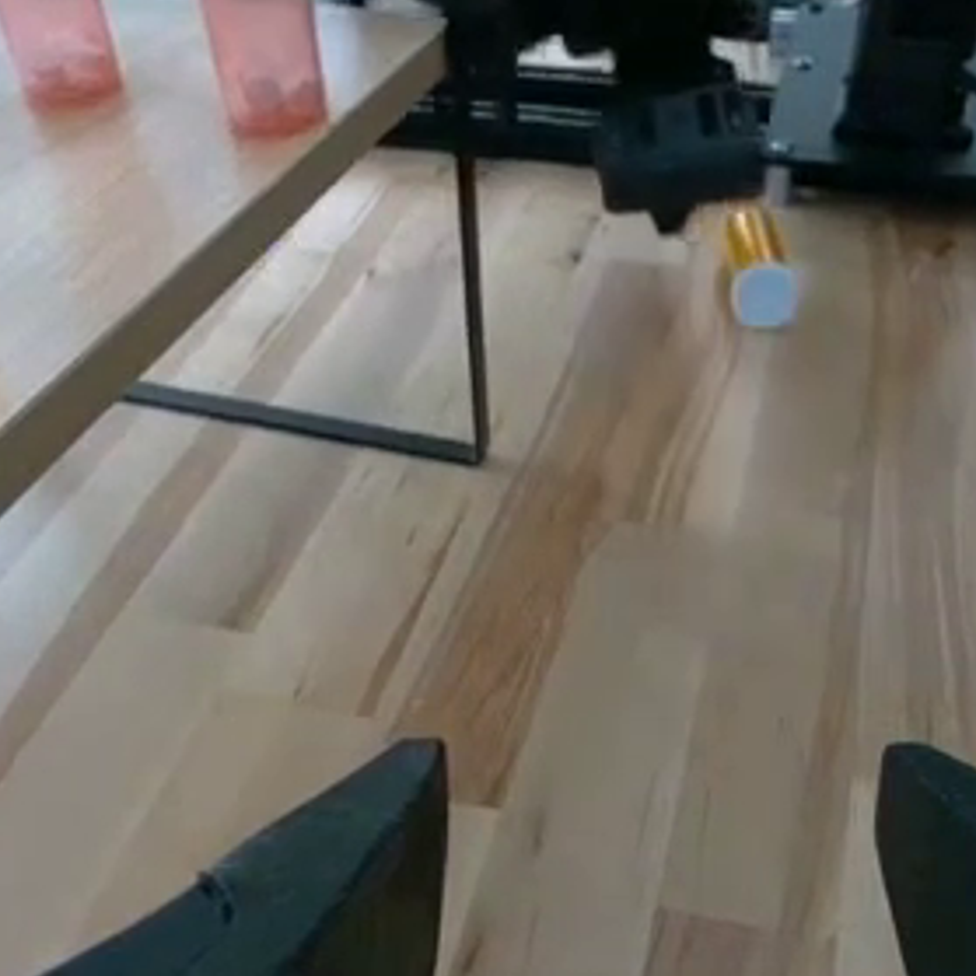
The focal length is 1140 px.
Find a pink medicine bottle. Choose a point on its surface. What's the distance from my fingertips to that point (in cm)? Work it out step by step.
Where the fingertips would meet: pixel (686, 799), depth ~ 11.0 cm
Pink medicine bottle: pixel (243, 43), depth ~ 23.8 cm
Ahead = object depth - fingertip depth = 23.8 - 11.0 = 12.8 cm
Right of the fingertips ~ -8.2 cm
Down from the fingertips ~ -13.7 cm
Distance = sqrt(ahead**2 + right**2 + down**2) = sqrt(12.8**2 + (-8.2)**2 + (-13.7)**2) = 20.5 cm
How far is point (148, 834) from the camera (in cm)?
29.2
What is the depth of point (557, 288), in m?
0.480
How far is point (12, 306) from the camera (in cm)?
19.7
